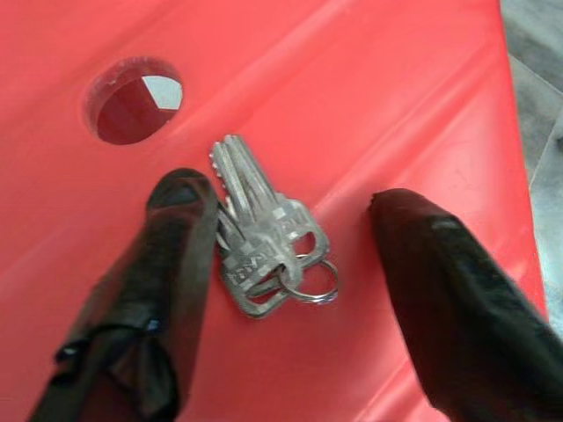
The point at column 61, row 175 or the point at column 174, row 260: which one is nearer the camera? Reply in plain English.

The point at column 174, row 260 is closer.

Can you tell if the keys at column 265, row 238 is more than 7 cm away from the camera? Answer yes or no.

Yes

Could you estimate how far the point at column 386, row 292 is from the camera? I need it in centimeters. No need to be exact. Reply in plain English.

I'd say 10 cm.

